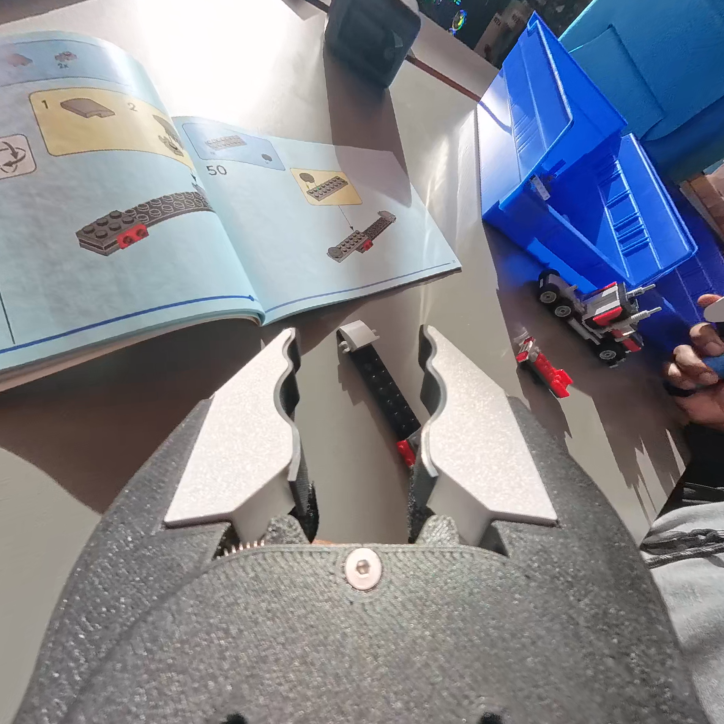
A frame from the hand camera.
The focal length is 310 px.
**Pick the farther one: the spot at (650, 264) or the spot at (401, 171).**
spot at (650, 264)

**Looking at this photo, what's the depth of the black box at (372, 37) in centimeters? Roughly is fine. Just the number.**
28

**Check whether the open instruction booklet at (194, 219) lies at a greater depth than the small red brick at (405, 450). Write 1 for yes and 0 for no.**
0

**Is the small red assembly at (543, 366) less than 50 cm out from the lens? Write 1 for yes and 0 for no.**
1

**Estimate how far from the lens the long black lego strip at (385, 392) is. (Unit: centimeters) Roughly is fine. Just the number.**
17

